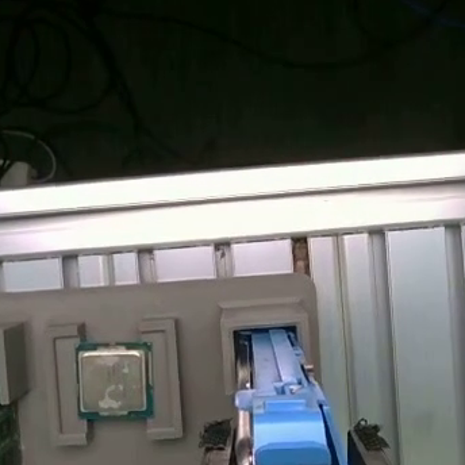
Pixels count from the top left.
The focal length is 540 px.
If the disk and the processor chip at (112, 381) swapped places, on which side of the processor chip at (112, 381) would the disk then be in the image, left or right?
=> left
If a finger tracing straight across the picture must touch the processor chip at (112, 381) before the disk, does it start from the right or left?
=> left
